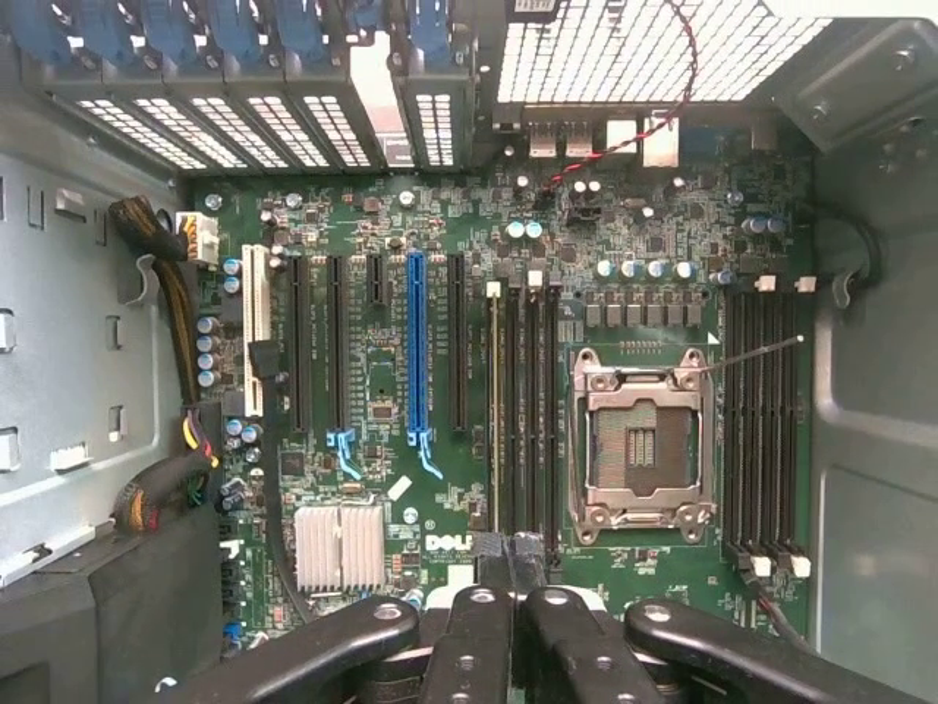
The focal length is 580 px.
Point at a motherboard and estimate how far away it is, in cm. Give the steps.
Pixel: (500, 341)
Endpoints: (204, 390), (810, 379)
Size in pixels = √((810 − 204)² + (390 − 379)²) = 606 px
Physical size ≈ 31.8 cm
Depth = focal length × physical size / size in pixels = 580 × 31.8 / 606 = 30.4 cm
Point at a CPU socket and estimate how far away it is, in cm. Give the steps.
Pixel: (639, 458)
Endpoints: (641, 368), (641, 527)
Size in pixels = 527 − 368 = 159 px
Physical size ≈ 8.2 cm
Depth = focal length × physical size / size in pixels = 580 × 8.2 / 159 = 29.9 cm
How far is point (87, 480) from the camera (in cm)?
22.2
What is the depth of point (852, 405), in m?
0.280
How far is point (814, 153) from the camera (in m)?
0.298
